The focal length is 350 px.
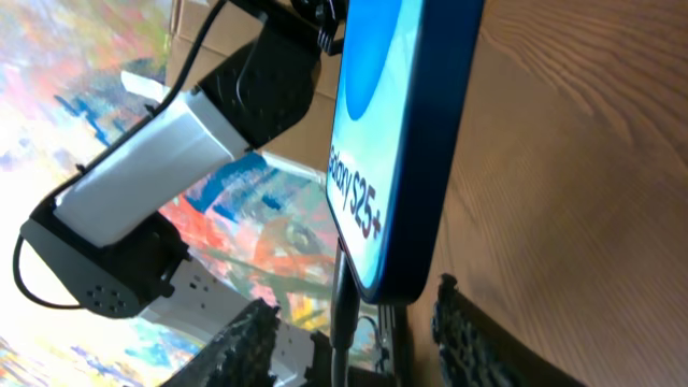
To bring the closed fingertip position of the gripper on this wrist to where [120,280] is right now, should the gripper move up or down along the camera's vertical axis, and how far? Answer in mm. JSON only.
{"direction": "down", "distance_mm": 43}

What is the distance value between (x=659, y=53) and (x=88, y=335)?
2011mm

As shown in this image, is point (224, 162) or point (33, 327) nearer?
point (224, 162)

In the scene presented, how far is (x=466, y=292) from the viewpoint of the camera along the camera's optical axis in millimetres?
438

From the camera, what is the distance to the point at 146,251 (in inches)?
13.34

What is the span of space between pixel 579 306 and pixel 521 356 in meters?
0.283

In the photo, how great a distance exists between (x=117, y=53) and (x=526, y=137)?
0.871 metres

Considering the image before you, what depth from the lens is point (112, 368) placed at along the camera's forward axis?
5.492 feet

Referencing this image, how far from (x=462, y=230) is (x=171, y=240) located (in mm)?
376

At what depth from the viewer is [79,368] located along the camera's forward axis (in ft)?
5.586

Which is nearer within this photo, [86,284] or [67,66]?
[86,284]

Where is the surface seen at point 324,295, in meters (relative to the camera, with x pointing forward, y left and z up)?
(1.240, 0.060, -0.368)

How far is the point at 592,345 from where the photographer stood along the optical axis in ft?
0.860

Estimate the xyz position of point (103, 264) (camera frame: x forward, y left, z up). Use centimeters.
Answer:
(29.5, 20.3, -6.3)

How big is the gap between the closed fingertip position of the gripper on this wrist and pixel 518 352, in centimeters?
4.6

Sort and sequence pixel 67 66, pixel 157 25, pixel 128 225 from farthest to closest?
pixel 67 66 > pixel 157 25 > pixel 128 225

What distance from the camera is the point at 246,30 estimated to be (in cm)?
70.9

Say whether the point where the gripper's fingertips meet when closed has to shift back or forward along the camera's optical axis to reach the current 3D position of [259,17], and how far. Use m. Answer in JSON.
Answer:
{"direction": "forward", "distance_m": 0.120}

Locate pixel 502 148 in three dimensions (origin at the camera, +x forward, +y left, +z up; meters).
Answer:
(0.474, -0.220, 0.058)

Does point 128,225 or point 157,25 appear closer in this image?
point 128,225

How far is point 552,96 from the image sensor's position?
41.1cm

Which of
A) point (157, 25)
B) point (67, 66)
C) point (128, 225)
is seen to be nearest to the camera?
point (128, 225)

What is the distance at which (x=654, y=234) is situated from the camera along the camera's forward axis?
24.9 cm

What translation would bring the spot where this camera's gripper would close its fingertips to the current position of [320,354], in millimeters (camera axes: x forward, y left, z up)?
(333, 24, -165)

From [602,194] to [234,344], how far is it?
34.1 cm

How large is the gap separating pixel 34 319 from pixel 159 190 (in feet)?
5.894

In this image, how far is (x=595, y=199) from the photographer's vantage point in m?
0.305
